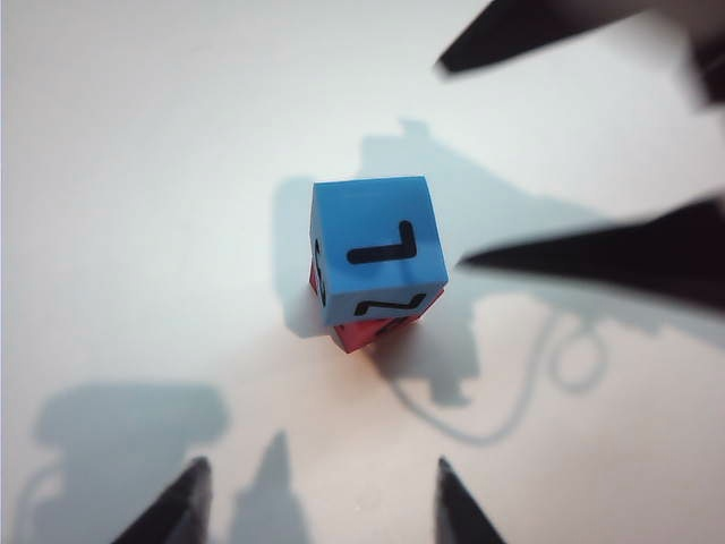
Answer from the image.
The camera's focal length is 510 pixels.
How far must I translate sideways so my jaws align with the blue block at (378, 265)? (Unit: meters)
That's 0.011 meters to the right.
Advance the TCP 0.064 meters along its approach direction: would it remain short of the blue block at (378, 265)?
yes
